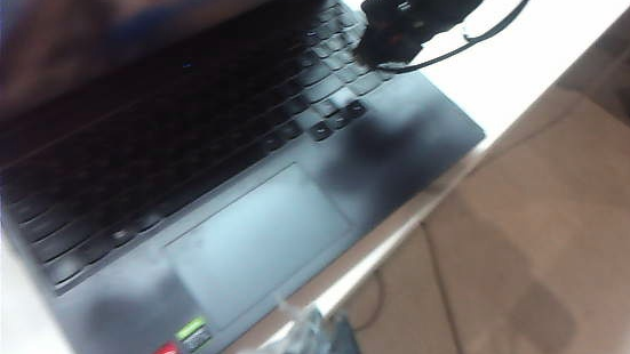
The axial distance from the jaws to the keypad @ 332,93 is 37.4 cm.
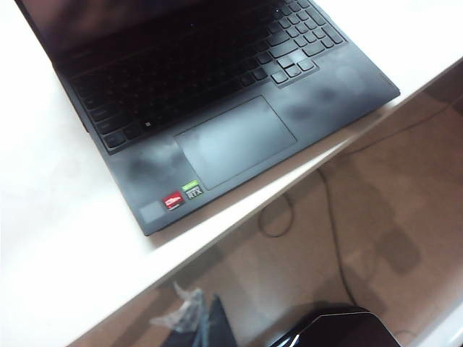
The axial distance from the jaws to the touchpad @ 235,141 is 27.9 cm.
